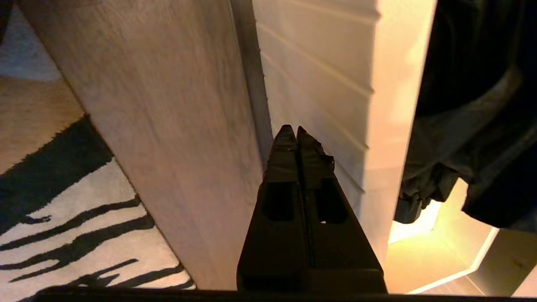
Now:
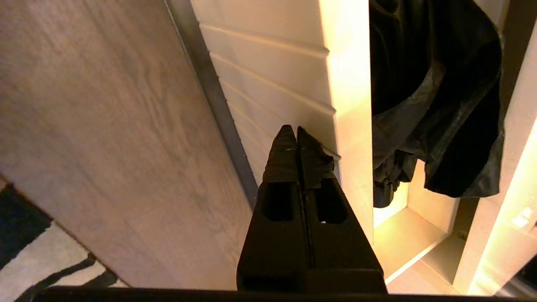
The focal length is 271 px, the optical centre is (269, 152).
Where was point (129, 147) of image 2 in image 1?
[192, 104]
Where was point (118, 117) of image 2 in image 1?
[189, 72]
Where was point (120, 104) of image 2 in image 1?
[194, 60]
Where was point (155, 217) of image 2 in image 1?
[200, 175]
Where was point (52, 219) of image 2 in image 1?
[113, 155]
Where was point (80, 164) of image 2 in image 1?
[147, 109]
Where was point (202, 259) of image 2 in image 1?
[231, 227]
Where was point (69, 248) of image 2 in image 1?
[121, 185]
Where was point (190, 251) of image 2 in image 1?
[223, 216]
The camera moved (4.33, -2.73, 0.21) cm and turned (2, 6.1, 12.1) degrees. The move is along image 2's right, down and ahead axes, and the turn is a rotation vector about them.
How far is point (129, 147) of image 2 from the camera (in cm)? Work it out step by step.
In image 1: (192, 104)
Lens distortion: small
With the camera's turn undone = (192, 104) rotated by (-2, -6.1, -12.1) degrees = (153, 133)
Parallax in x = 153 − 129 = 24 px
Pixels from centre = 153 − 269 = -116 px
Depth = (focal length × move right − pixels from centre × move ahead) ÷ parallax = (271 × 4.33 − (-116) × 0.21) ÷ 24 = (1173.43 − (-24.36)) ÷ 24 = 1197.79 ÷ 24 = 49.9 cm
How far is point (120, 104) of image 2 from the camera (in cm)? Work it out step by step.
In image 1: (194, 60)
Lens distortion: small
With the camera's turn undone = (194, 60) rotated by (-2, -6.1, -12.1) degrees = (146, 88)
Parallax in x = 146 − 120 = 26 px
Pixels from centre = 146 − 269 = -123 px
Depth = (focal length × move right − pixels from centre × move ahead) ÷ parallax = (271 × 4.33 − (-123) × 0.21) ÷ 26 = (1173.43 − (-25.83)) ÷ 26 = 1199.26 ÷ 26 = 46.1 cm
